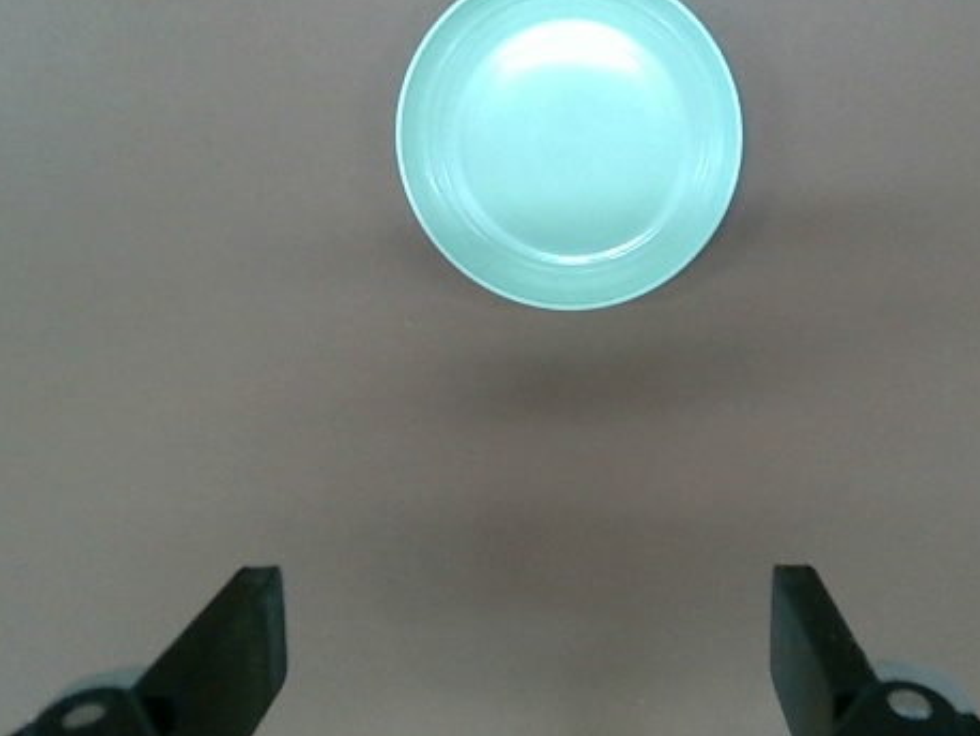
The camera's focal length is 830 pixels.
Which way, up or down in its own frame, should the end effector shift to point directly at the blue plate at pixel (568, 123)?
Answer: up
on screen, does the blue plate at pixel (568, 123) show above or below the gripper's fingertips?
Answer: above
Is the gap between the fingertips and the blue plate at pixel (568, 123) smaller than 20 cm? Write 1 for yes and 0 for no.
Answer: 0
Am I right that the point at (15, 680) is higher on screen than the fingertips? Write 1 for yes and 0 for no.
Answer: 0
